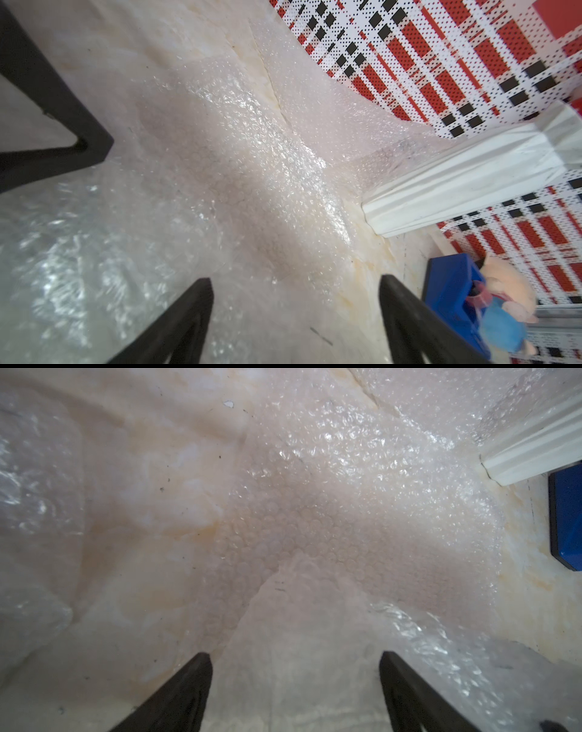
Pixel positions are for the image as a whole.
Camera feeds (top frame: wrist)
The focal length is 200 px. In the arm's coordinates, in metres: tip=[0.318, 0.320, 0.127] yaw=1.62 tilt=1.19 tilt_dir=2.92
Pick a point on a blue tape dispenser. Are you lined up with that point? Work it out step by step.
Blue tape dispenser: pixel (453, 289)
Going straight down, the gripper lands at: (217, 314)
Offset right in the image ≈ 0.351 m
Offset up in the image ≈ 0.049 m
Image right, in the arm's axes = (cos(yaw), sin(yaw)) = (cos(1.62), sin(1.62)) = (-0.049, 0.999)
Image up, in the arm's axes = (-sin(yaw), cos(yaw)) = (-0.999, -0.049)
Move = offset right × image right + offset up × image up = 0.351 × (-0.049, 0.999) + 0.049 × (-0.999, -0.049) = (-0.066, 0.348) m
New position = tip + move = (0.318, 0.320) + (-0.066, 0.348) = (0.252, 0.668) m
Length of the move = √((-0.066)² + 0.348²) = 0.354 m
Lined up (within 0.02 m)? 0.354 ≥ 0.02, so no
